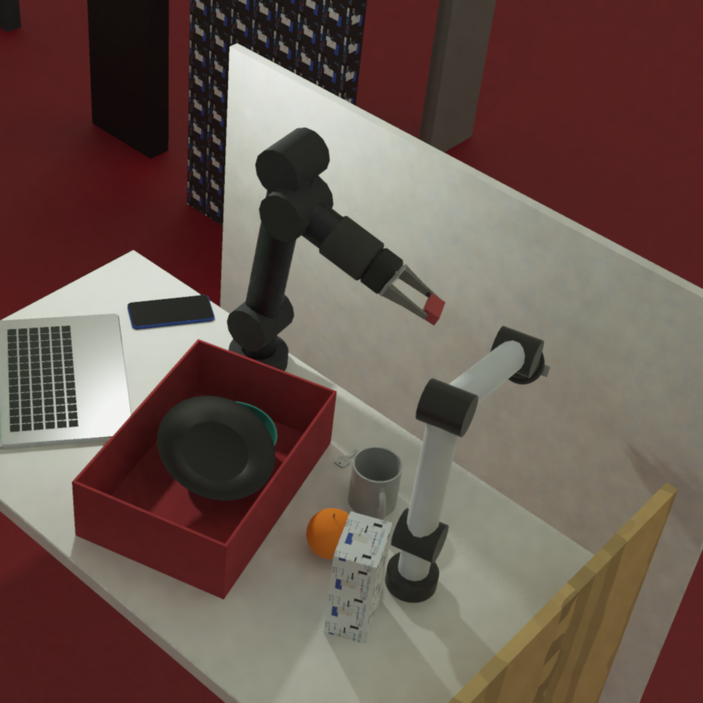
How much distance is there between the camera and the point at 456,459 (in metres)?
2.620

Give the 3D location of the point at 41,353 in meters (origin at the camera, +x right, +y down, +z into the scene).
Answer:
(-0.547, 0.003, 2.297)

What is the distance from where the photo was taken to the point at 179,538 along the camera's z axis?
190.1 centimetres

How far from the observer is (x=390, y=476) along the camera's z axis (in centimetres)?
212.5

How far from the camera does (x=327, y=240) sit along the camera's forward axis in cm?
201.7

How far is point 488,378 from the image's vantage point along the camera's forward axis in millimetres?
1845

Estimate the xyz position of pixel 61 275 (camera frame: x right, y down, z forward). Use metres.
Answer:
(-0.851, -0.224, 3.817)

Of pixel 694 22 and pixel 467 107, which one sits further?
pixel 694 22

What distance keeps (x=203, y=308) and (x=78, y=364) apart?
0.904ft

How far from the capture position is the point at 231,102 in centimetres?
257.9

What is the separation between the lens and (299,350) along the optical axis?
280.4 centimetres

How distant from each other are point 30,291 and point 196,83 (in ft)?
2.560

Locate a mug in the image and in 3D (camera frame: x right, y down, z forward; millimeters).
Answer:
[371,491], at (32, 221, 2054)

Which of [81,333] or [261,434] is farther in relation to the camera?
[81,333]

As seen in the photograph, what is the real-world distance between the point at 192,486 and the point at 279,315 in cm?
39.8

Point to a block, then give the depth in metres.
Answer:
(434, 308), 2.025 metres

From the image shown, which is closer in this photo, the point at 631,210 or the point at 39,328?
the point at 39,328

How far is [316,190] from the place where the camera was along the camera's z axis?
2035 millimetres

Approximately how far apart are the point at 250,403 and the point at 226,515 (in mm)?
243
